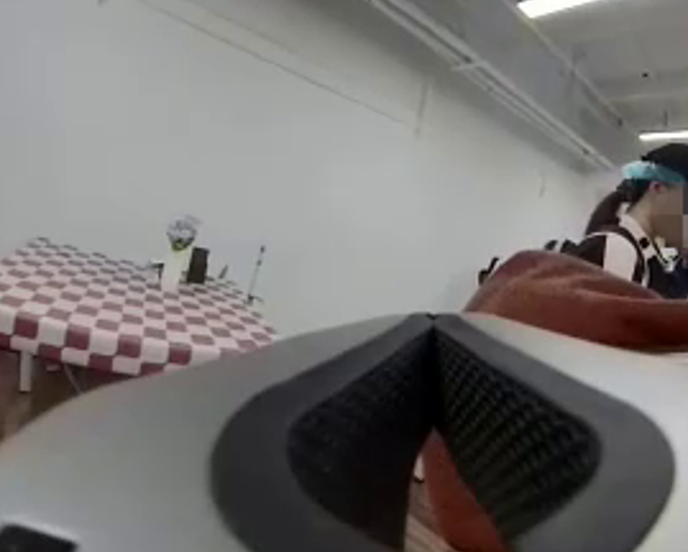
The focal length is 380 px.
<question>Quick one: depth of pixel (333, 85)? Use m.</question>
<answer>2.6 m.</answer>
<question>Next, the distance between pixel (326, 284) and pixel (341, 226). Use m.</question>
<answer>0.4 m.</answer>
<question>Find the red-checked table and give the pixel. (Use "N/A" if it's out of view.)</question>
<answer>(101, 297)</answer>
